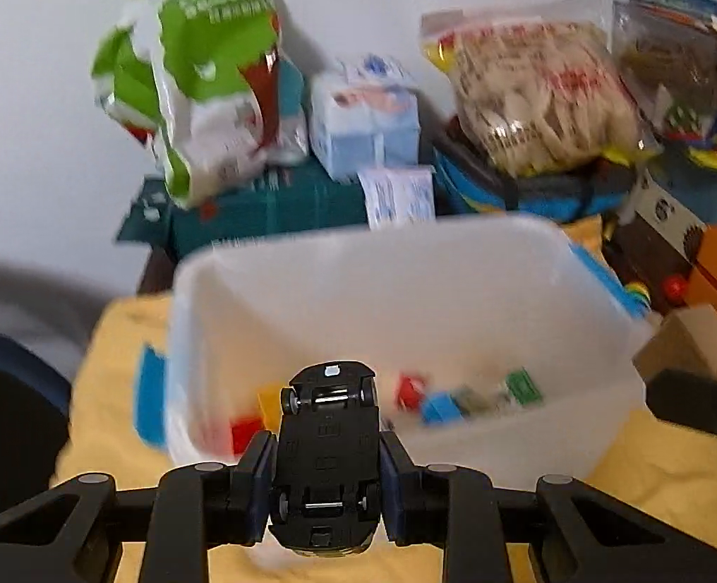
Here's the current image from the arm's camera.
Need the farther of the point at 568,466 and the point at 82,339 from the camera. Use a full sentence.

Comparing how far the point at 568,466 and the point at 82,339 are from the camera, the farther is the point at 82,339.

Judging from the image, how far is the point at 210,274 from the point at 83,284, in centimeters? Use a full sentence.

From the point at 210,274 to the point at 83,284 it is 56.2 centimetres.

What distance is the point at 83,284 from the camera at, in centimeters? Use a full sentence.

The distance from the camera to the point at 83,284 is 77.9 centimetres.

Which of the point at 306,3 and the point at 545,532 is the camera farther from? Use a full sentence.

Measured from the camera, the farther of the point at 306,3 and the point at 545,532 is the point at 306,3.

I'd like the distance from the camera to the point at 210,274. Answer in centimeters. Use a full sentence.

Relative to the camera, the point at 210,274 sits at a depth of 34.0 centimetres.

